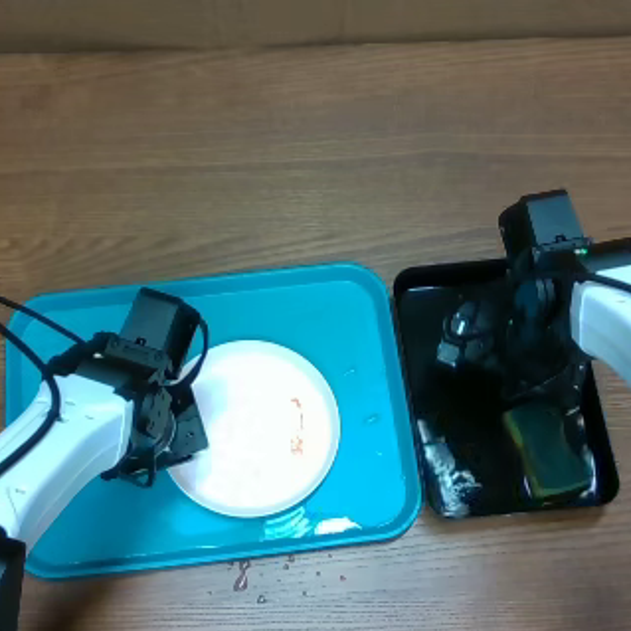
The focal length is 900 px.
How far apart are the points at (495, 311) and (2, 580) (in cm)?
54.8
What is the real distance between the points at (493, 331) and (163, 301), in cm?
31.4
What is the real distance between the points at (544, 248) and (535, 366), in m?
0.12
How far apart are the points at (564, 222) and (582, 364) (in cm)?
17.7
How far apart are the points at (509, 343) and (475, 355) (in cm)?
3.6
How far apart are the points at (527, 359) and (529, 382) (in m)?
0.04
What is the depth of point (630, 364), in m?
0.59
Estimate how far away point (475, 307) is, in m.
0.86
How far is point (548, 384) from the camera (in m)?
0.82
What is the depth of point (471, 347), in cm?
82.3
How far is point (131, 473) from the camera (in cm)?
80.9
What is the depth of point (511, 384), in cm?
83.5
